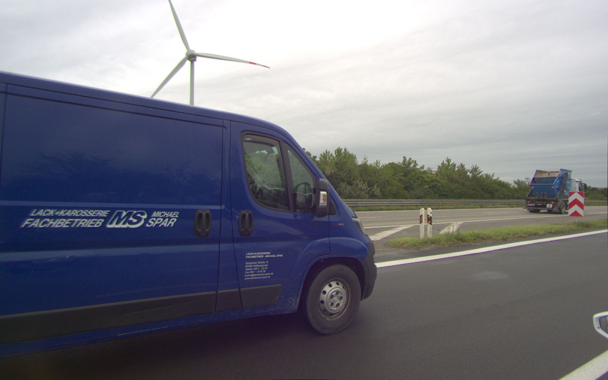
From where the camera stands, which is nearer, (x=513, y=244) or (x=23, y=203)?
(x=23, y=203)

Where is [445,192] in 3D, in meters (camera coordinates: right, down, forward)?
(16.13, 0.03, 36.12)

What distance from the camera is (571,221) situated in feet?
50.6

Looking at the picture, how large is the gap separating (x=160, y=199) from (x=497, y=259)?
735cm

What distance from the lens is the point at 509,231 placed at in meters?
11.3

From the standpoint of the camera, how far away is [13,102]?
2052 millimetres

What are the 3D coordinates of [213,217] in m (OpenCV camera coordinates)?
(-0.87, 0.23, 2.92)

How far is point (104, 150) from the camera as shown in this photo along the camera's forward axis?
2.35 metres

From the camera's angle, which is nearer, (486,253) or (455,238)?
(486,253)

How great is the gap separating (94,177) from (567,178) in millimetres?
35911

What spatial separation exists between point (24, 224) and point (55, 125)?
66 cm

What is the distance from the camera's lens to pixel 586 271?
245 inches

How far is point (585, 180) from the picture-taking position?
1548 centimetres

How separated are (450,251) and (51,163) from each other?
321 inches

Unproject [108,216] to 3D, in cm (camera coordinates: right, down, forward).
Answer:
(-133, 16, 210)

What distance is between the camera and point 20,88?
2.09 m

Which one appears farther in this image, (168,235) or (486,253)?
(486,253)

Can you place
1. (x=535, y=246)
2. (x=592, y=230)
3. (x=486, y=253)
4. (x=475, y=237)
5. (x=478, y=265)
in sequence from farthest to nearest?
(x=592, y=230) > (x=475, y=237) > (x=535, y=246) > (x=486, y=253) > (x=478, y=265)

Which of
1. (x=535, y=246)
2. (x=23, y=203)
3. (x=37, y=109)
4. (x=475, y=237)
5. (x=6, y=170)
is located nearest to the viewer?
(x=6, y=170)

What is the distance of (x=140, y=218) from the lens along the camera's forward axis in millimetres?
2364

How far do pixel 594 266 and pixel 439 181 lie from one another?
30822 millimetres

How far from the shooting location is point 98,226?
7.32ft

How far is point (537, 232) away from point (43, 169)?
14500 millimetres
